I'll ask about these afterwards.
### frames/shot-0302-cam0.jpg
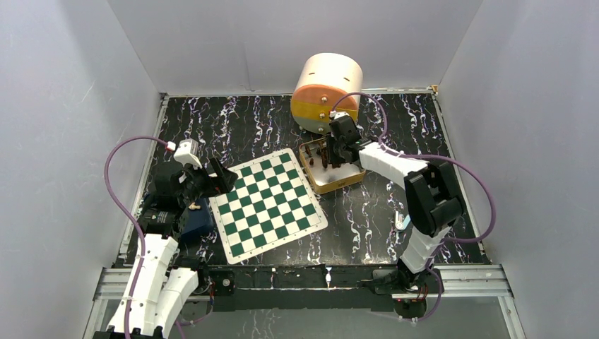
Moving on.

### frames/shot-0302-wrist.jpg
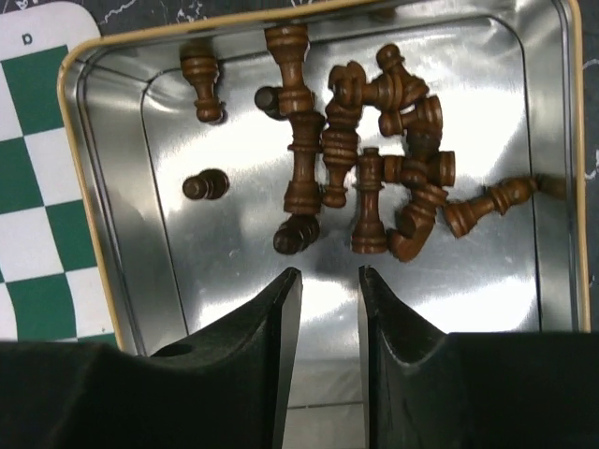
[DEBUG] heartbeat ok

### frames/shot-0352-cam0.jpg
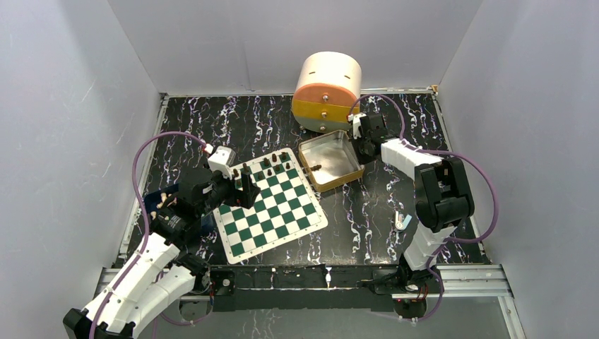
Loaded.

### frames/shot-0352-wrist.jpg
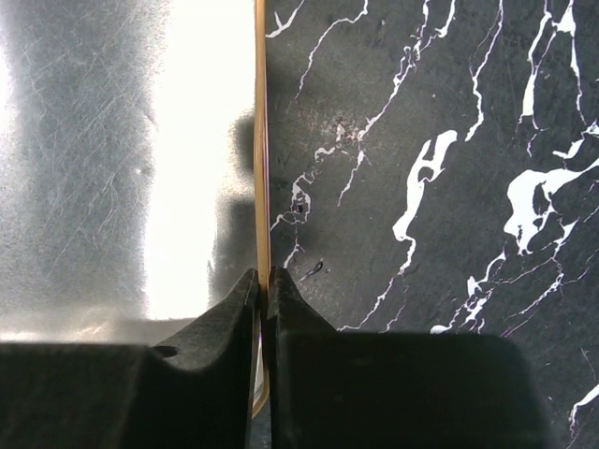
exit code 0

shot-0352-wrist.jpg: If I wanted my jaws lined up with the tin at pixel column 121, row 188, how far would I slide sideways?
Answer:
59 mm to the left
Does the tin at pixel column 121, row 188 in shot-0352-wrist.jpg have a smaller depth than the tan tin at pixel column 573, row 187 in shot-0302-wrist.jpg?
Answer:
no
